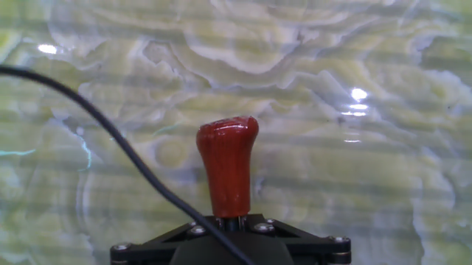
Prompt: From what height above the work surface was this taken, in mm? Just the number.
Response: 293

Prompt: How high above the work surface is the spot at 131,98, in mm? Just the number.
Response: 0

